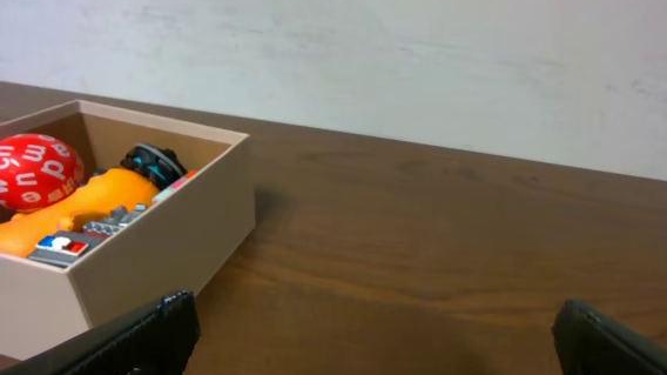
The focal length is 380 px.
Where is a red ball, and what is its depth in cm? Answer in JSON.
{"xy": [40, 162], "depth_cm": 28.6}
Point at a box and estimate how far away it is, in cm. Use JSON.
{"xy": [162, 256], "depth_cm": 25.3}
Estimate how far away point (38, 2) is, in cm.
58.9
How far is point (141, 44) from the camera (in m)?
0.600
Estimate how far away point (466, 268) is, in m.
0.371
